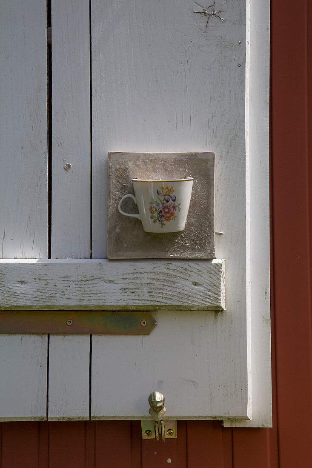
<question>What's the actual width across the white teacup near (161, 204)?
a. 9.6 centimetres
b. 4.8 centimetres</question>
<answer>a.</answer>
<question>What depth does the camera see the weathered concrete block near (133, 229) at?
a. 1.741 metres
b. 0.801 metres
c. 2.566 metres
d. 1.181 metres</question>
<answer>b.</answer>
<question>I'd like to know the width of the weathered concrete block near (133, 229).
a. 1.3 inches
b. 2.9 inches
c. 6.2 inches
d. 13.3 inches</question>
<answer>c.</answer>
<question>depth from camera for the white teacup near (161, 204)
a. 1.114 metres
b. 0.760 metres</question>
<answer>b.</answer>
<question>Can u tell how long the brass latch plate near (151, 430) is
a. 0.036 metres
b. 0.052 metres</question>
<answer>b.</answer>
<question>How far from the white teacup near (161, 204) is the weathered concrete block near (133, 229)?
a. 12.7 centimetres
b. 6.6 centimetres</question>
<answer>b.</answer>
